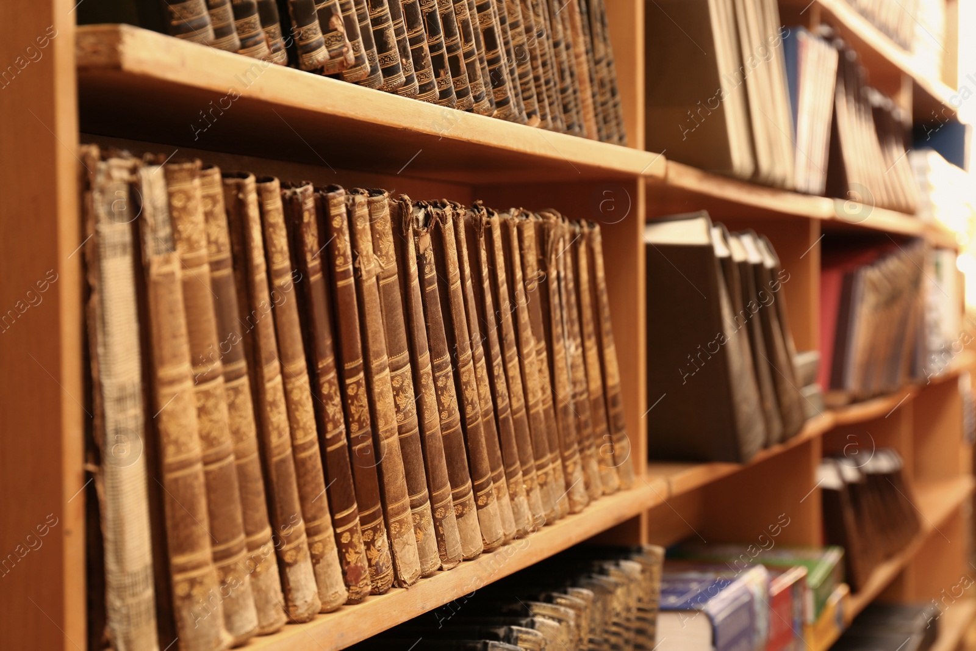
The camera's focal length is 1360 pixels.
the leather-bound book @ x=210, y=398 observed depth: 0.756 m
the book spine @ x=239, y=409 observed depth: 0.775 m
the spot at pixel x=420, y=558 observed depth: 0.899 m
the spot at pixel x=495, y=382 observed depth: 0.985 m
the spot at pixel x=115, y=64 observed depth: 0.696 m
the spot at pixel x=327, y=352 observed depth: 0.836 m
